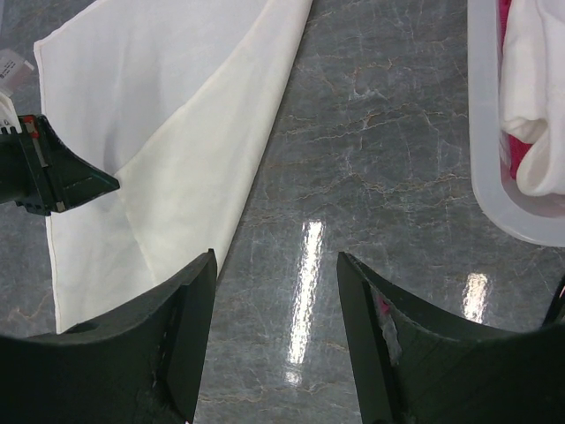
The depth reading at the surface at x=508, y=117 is 0.19 metres.
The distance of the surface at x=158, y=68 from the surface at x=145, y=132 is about 0.08 metres.
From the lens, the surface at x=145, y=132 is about 0.43 metres away.
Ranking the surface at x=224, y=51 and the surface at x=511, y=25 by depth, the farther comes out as the surface at x=224, y=51.
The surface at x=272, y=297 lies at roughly 0.35 metres from the camera.
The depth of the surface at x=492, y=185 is 0.18 metres.
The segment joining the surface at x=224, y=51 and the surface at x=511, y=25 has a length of 0.28 metres.
